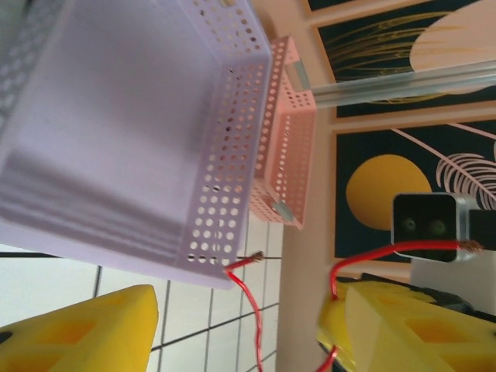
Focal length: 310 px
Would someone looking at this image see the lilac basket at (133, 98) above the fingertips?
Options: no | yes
yes

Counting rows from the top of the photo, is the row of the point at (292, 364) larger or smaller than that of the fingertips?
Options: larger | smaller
larger

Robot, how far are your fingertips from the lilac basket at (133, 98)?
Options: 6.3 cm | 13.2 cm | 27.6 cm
27.6 cm

